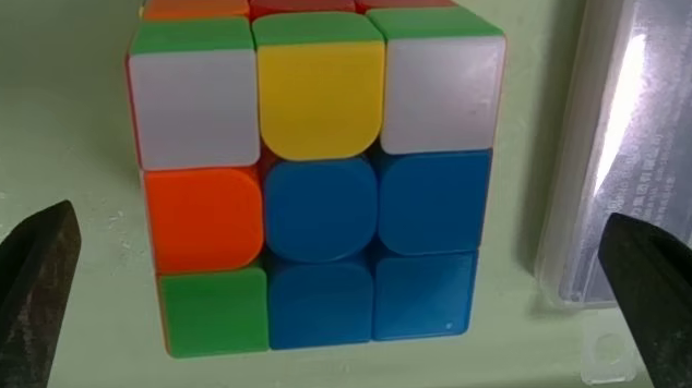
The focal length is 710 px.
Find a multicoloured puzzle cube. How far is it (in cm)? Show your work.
Pixel: (317, 185)
Opposite edges: (142, 172), (491, 147)
Size in the image = √((491 - 142)² + (172 - 147)²) = 350 px
Actual size ≈ 5.4 cm
Distance from the camera = focal length × actual size / size in the image = 710 × 5.4 / 350 = 11.0 cm
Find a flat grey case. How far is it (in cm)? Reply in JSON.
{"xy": [666, 76], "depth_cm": 14.9}
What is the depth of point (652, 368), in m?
0.105
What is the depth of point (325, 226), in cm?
11.4
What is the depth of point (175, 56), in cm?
9.8
